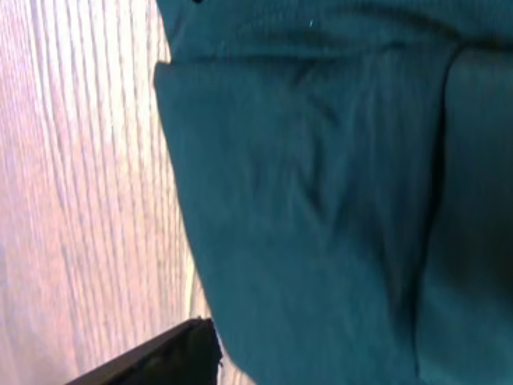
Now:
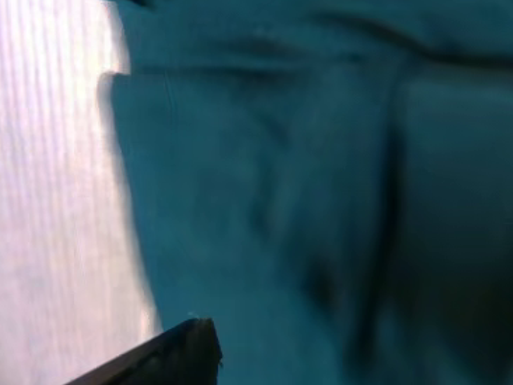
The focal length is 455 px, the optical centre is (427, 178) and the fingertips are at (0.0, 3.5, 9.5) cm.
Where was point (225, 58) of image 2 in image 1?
[274, 47]
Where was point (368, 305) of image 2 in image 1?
[414, 272]
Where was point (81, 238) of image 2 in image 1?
[124, 218]
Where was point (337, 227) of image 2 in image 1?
[387, 202]
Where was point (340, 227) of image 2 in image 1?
[391, 202]
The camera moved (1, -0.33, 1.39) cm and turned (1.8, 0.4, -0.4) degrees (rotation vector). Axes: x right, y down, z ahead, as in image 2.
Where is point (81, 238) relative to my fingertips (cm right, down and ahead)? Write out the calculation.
In image 1: (124, 218)
Lens distortion: small
Corrected for the turn = (124, 218) rotated by (-1.8, -0.4, 0.4) degrees = (118, 231)
Parallax in x = 118 − 81 = 37 px
Pixels from centre = 118 − 427 = -309 px
Depth = (focal length × move right − pixels from centre × move ahead) / parallax = (455 × 1 − (-309) × 1.39) / 37 = (455 − (-429.51)) / 37 = 884.51 / 37 = 23.9 cm
Right of the camera ≈ -18.4 cm
Down from the camera ≈ 3.2 cm
Offset = (right, down, depth) − fingertips = (-18.4, 3.2, 23.9) − (0.0, 3.5, 9.5) = (-18.4, -0.3, 14.4) cm
Between the fingers? no
